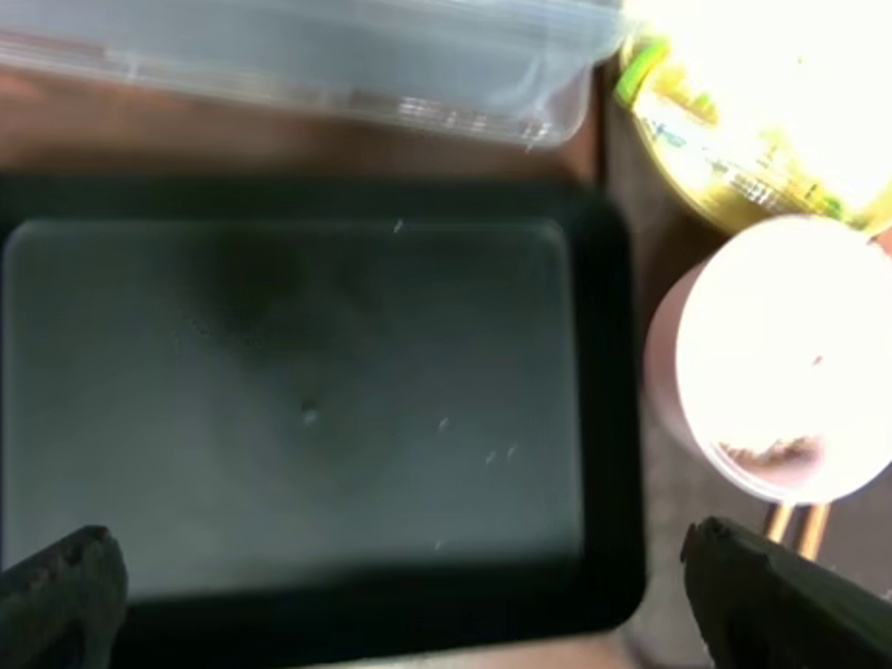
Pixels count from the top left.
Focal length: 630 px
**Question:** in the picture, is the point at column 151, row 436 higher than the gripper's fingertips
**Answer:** yes

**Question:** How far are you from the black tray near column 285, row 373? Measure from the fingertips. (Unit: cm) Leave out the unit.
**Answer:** 18.2

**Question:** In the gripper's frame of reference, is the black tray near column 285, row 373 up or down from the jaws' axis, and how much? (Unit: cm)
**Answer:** down by 6.2

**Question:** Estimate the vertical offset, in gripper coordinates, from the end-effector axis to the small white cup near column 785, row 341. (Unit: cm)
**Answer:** down by 6.1

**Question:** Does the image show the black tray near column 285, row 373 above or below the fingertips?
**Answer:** above

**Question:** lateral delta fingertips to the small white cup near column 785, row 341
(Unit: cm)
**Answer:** right by 18.5

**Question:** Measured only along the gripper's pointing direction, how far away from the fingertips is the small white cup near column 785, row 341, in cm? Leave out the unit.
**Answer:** 19.4

